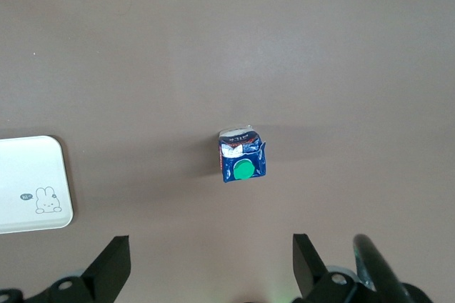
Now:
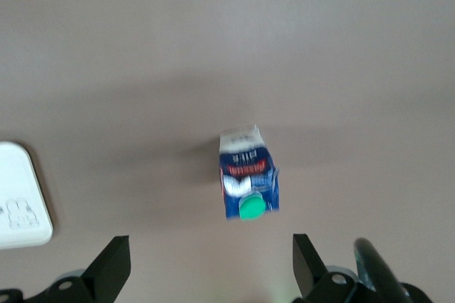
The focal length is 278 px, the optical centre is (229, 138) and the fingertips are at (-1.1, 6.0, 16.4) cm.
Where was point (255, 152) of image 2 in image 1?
[247, 135]
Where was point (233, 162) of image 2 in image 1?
[229, 140]
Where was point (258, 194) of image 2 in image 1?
[248, 159]
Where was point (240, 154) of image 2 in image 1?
[235, 136]
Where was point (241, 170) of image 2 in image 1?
[235, 143]
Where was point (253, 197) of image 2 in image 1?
[244, 161]
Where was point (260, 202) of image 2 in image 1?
[250, 165]
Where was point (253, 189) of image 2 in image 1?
[244, 154]
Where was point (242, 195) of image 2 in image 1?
[235, 157]
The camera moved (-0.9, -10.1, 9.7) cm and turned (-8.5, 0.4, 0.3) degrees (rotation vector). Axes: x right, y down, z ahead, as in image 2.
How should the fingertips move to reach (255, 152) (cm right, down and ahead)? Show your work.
In image 1: (247, 135)
Lens distortion: small
Corrected for the turn = (247, 135) rotated by (8.5, -0.4, -0.3) degrees = (245, 93)
Parallax in y = 93 − 152 = -59 px
Pixels from centre = 93 − 138 = -45 px
Depth = (focal length × move down − pixels from centre × move ahead) ÷ parallax = (278 × (-10.1) − (-45) × 9.7) ÷ (-59) = (-2807.8 − (-436.5)) ÷ (-59) = -2371.3 ÷ (-59) = 40.2 cm
Right of the camera = (x − centre x) × depth ÷ focal length = (255 − 229) × 40.2 ÷ 278 = 3.8 cm
Down from the camera = (y − centre y) × depth ÷ focal length = (152 − 138) × 40.2 ÷ 278 = 2.0 cm
From the fingertips = (right, down, depth) − fingertips = (3.8, 2.0, 40.2) − (-1.1, 6.0, 16.4) = (4.9, -4.0, 23.8) cm
Between the fingers? no
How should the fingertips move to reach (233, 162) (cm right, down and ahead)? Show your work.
In image 1: (229, 140)
Lens distortion: small
Corrected for the turn = (229, 140) rotated by (8.5, -0.4, -0.3) degrees = (227, 98)
Parallax in y = 98 − 162 = -64 px
Pixels from centre = 98 − 138 = -40 px
Depth = (focal length × move down − pixels from centre × move ahead) ÷ parallax = (278 × (-10.1) − (-40) × 9.7) ÷ (-64) = (-2807.8 − (-388)) ÷ (-64) = -2419.8 ÷ (-64) = 37.8 cm
Right of the camera = (x − centre x) × depth ÷ focal length = (233 − 229) × 37.8 ÷ 278 = 0.5 cm
Down from the camera = (y − centre y) × depth ÷ focal length = (162 − 138) × 37.8 ÷ 278 = 3.3 cm
From the fingertips = (right, down, depth) − fingertips = (0.5, 3.3, 37.8) − (-1.1, 6.0, 16.4) = (1.6, -2.7, 21.4) cm
Between the fingers? no
